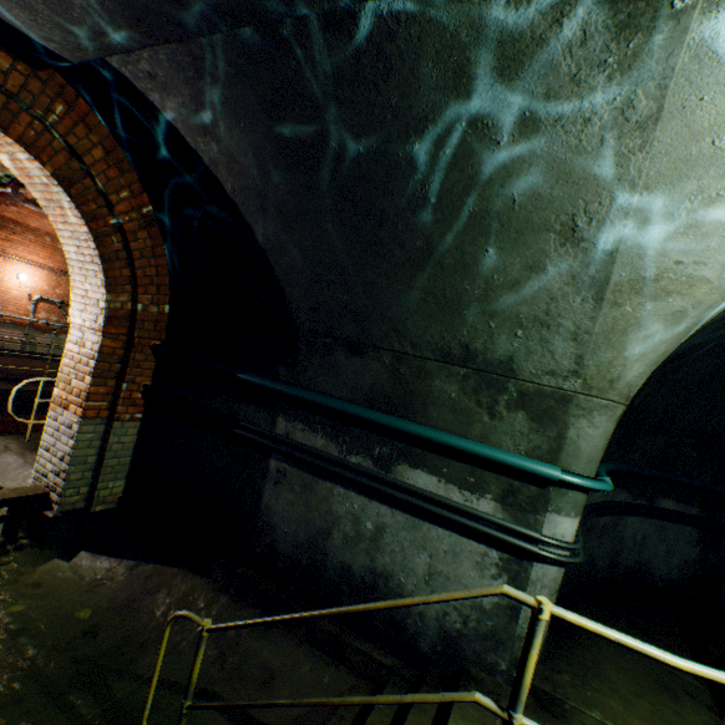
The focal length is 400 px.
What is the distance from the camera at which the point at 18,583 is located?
12.3ft

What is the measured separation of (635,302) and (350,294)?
2125 millimetres

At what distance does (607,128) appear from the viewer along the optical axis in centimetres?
216

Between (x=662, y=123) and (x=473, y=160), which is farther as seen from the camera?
(x=473, y=160)

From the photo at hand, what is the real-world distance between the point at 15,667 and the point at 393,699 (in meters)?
3.24

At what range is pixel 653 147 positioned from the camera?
2.14 meters

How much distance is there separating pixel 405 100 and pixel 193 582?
4.62 metres

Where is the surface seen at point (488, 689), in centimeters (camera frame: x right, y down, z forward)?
(91, 237, 291)

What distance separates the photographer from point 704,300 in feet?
8.50

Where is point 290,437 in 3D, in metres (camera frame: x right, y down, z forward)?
(-0.73, 0.77, 4.01)

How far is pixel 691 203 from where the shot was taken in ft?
7.38

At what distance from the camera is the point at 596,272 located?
265cm

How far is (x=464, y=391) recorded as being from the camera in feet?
10.8

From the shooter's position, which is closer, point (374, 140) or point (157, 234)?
point (374, 140)

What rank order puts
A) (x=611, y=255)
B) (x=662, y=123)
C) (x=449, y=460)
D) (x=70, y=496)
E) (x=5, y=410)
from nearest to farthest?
(x=662, y=123), (x=611, y=255), (x=449, y=460), (x=70, y=496), (x=5, y=410)

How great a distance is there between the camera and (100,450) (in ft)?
15.1

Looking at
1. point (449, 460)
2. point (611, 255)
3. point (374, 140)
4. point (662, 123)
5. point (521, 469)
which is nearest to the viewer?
point (662, 123)

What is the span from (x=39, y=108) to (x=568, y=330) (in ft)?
15.3

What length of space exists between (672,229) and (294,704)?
11.1 feet

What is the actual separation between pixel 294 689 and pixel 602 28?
15.4ft

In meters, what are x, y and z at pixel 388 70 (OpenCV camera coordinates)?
(0.15, -1.70, 2.34)

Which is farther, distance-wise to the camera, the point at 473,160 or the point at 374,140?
the point at 374,140

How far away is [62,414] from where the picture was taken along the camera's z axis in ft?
14.9
